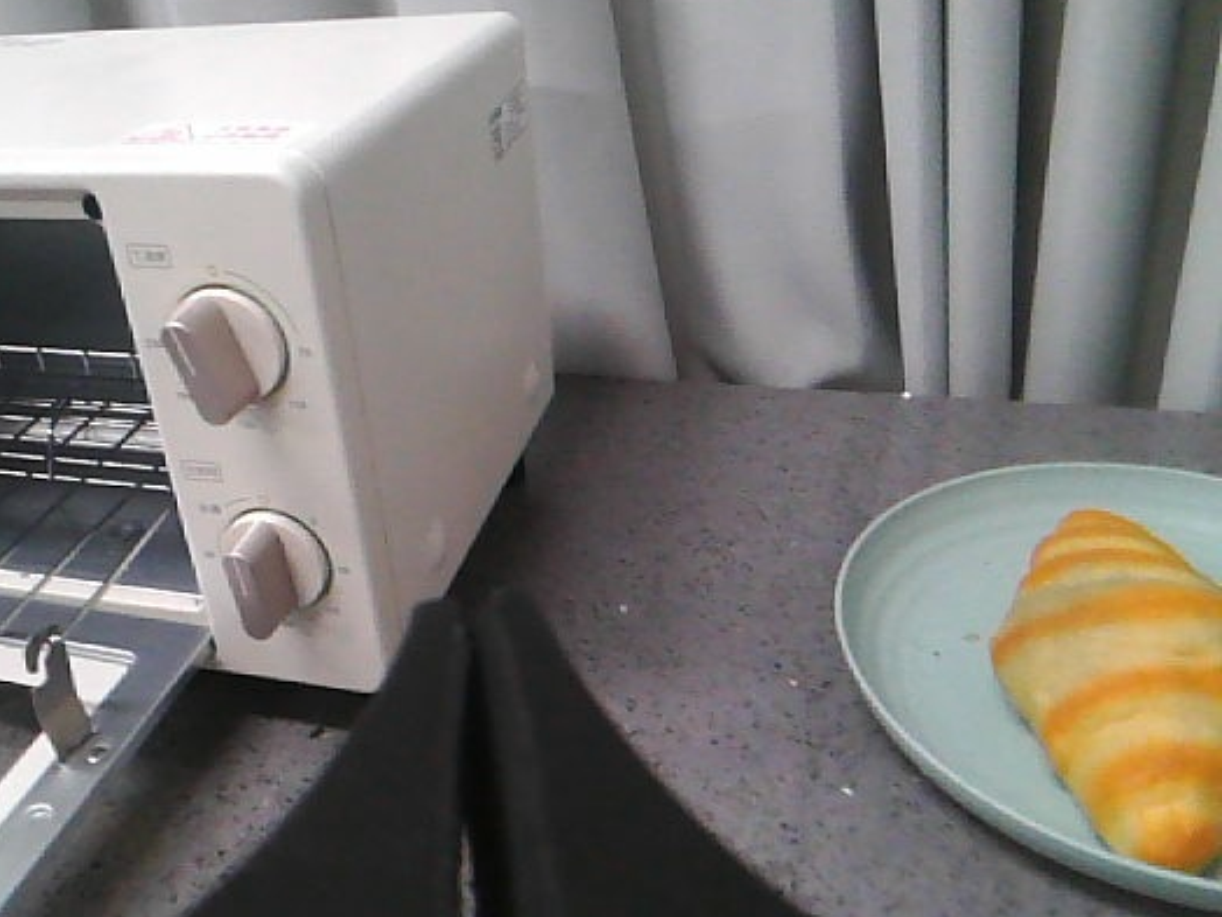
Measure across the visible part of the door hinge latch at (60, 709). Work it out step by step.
Actual span: about 3.9 cm
Endpoints: (35, 633), (74, 751)
Span in the image = sqrt((74 - 35)^2 + (751 - 633)^2) = 124 px
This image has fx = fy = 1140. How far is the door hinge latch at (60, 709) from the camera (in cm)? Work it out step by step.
Distance from the camera = focal length * actual span / span in the image = 1140 * 3.9 / 124 = 35.9 cm
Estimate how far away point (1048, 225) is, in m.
0.518
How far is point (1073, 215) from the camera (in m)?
0.508
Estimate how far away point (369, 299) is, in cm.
33.8
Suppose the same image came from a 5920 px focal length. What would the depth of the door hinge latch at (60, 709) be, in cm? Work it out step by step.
Distance from the camera = focal length * actual span / span in the image = 5920 * 3.9 / 124 = 186.2 cm
